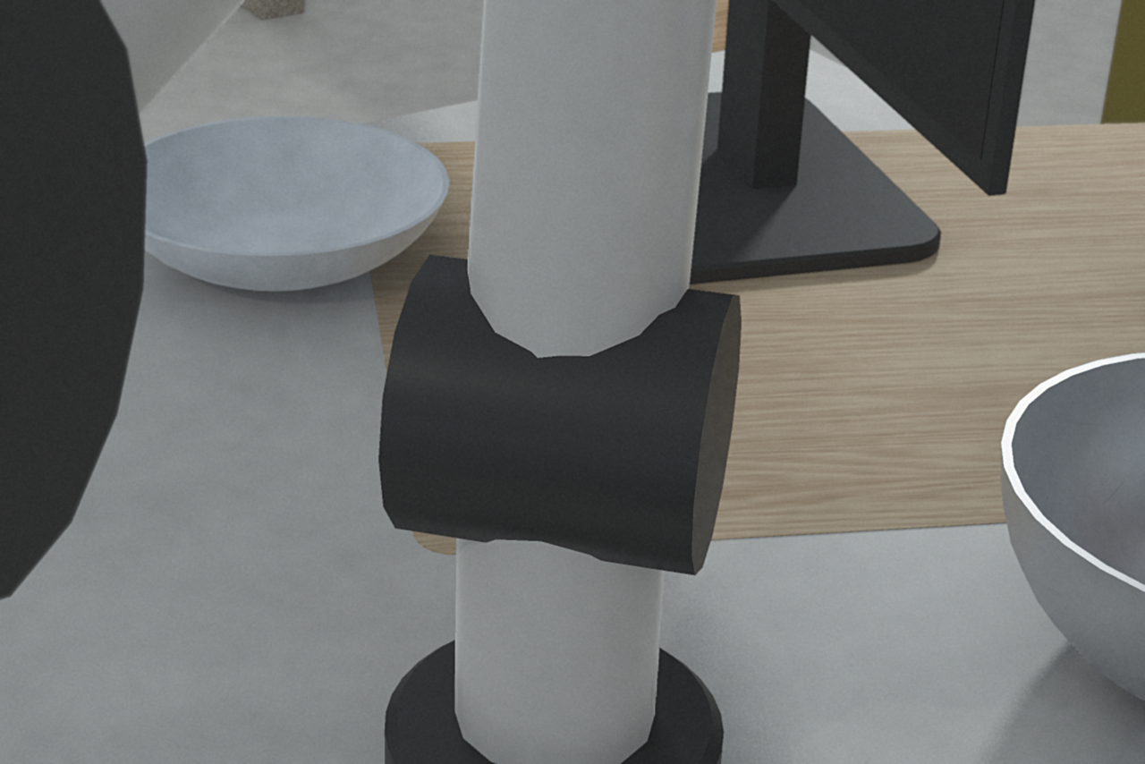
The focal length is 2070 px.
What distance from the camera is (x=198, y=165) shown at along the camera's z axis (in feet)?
3.436

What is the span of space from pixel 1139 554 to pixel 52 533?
0.590 m

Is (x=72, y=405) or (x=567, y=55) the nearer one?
(x=72, y=405)

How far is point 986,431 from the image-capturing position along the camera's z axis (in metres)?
0.889

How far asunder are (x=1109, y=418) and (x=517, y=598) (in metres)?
0.298

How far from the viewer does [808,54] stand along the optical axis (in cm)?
105.1

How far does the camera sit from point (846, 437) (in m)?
0.880

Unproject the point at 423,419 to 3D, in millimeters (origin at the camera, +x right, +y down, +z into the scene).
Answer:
(-41, 10, 569)

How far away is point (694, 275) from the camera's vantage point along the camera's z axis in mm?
998

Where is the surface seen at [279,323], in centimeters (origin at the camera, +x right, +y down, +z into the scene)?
(-13.5, -2.7, 95.3)

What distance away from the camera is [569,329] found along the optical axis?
1.842 feet

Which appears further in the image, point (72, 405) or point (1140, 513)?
point (1140, 513)

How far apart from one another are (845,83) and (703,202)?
22.8cm

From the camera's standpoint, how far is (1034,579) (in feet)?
2.309

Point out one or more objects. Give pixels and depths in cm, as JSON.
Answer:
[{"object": "bowl", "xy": [286, 199], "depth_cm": 105.4}]

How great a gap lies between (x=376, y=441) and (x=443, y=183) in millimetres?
182

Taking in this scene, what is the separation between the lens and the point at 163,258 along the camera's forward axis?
3.120 feet

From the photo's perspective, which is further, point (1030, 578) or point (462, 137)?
point (462, 137)
